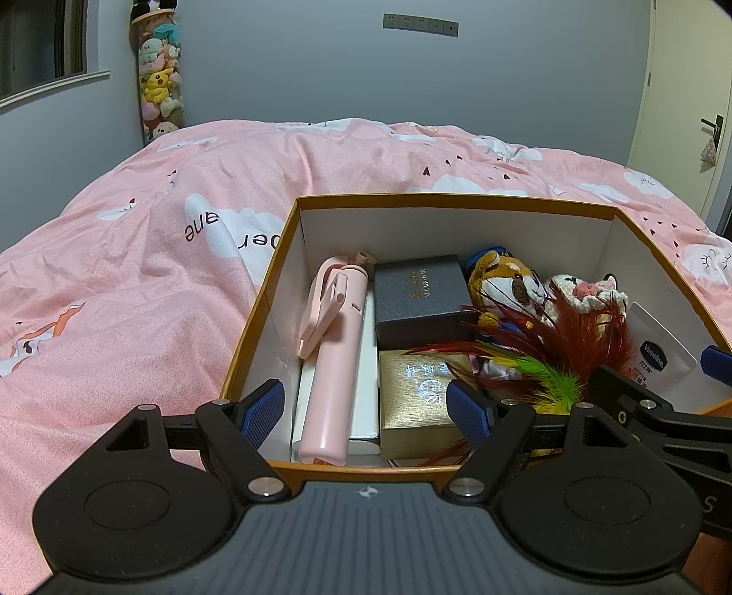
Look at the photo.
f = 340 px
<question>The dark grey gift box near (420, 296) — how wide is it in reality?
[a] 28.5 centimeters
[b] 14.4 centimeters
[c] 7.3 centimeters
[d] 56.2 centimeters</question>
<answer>c</answer>
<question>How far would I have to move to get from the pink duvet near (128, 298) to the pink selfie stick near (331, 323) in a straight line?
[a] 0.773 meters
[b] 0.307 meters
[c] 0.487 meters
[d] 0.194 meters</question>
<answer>d</answer>
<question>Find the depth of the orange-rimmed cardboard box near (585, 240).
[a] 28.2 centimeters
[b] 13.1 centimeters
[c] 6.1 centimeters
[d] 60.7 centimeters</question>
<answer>a</answer>
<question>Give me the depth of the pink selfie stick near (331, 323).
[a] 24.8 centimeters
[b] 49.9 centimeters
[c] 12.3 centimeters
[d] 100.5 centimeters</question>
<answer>a</answer>
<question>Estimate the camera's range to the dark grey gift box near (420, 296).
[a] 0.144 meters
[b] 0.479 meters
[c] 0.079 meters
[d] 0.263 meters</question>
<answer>d</answer>
